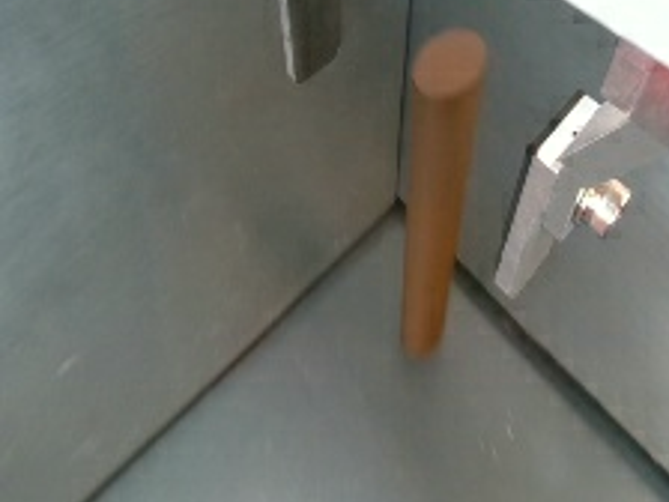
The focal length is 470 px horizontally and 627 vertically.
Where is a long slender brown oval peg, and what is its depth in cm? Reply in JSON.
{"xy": [449, 73], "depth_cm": 17.2}
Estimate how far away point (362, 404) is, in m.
0.272
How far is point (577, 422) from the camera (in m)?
0.264
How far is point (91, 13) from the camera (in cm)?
23.7
